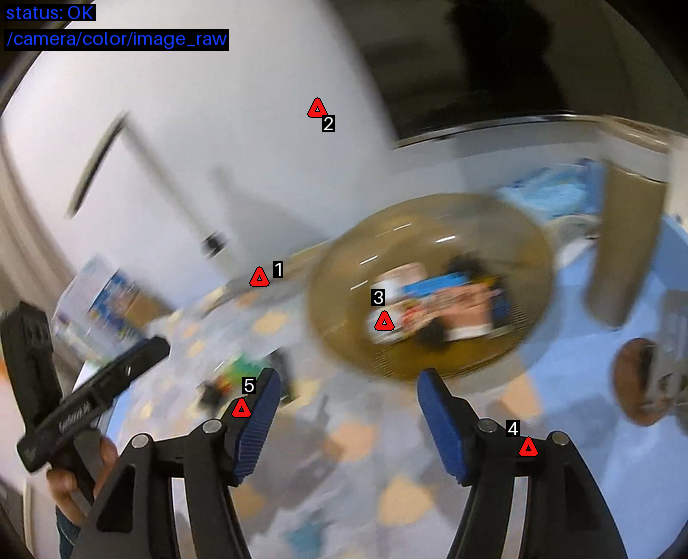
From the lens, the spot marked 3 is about 30.3 centimetres away.
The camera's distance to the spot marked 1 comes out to 45.9 centimetres.
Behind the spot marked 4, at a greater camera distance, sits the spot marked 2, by 26.8 centimetres.
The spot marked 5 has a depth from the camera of 8.4 centimetres.
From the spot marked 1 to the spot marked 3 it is 26.2 centimetres.
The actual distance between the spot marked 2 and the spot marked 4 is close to 45.0 centimetres.
